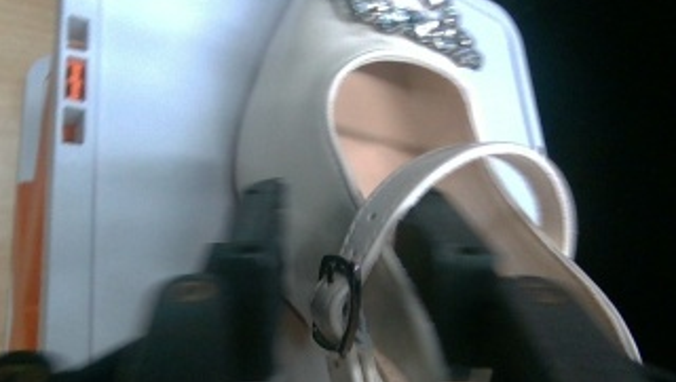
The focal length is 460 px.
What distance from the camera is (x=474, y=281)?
0.247 feet

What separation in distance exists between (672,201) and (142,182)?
2.020 feet

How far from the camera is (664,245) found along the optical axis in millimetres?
559

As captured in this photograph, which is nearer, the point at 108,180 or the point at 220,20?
the point at 108,180

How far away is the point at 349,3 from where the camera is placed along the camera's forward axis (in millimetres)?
120

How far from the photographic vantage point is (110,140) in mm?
116

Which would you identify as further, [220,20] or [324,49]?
[220,20]

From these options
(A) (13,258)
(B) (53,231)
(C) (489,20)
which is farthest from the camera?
(C) (489,20)

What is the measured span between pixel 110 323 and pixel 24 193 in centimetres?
17.5

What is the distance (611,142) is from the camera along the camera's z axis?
0.61 meters

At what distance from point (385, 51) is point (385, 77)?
3.1cm

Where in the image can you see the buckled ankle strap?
[334, 300]

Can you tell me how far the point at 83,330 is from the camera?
0.10 metres

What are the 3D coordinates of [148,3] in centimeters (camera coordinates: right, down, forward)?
(-5.6, -5.6, 13.3)

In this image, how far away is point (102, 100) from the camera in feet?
0.38

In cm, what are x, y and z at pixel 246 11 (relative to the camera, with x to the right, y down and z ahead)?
(-3.2, -6.1, 15.6)

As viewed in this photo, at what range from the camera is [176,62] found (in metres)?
0.13

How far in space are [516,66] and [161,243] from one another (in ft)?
0.76
